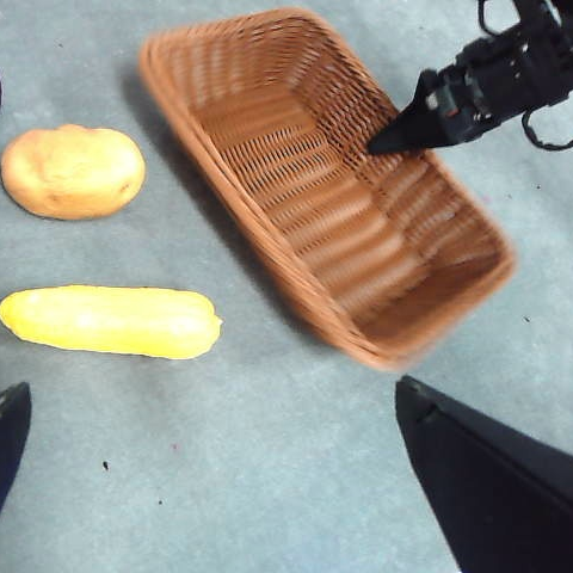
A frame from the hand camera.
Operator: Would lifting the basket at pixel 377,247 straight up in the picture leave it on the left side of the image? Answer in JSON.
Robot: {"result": "no"}
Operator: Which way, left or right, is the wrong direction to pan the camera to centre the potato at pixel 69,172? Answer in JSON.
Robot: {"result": "right"}
